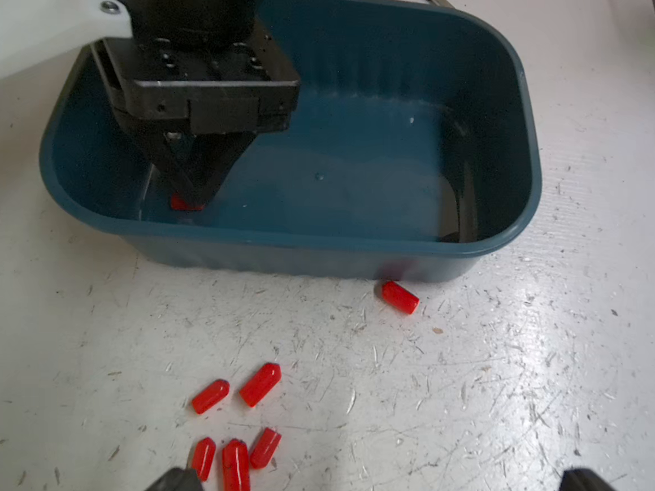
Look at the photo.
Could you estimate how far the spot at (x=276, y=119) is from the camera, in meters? The depth is 0.176 m.
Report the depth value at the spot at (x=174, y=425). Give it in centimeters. Its depth is about 20.3 cm.
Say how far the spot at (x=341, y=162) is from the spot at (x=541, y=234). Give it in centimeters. Around 14.6 cm, point to point.
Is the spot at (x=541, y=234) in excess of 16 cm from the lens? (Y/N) Y
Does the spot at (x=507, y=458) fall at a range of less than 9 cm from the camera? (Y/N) N
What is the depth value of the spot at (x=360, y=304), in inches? I'd estimate 8.9 in.
